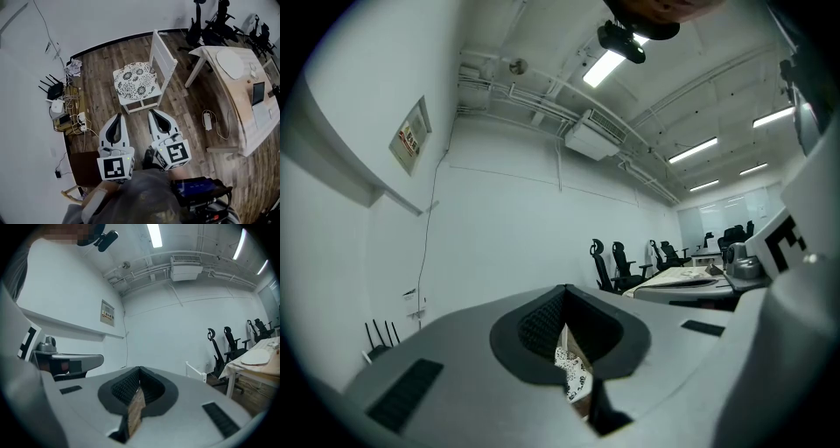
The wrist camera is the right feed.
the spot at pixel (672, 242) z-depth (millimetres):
4268
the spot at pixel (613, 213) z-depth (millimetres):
2590
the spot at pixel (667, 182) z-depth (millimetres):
4110
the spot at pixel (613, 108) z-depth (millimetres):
1755
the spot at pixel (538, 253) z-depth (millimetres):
1646
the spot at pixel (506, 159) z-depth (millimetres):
1640
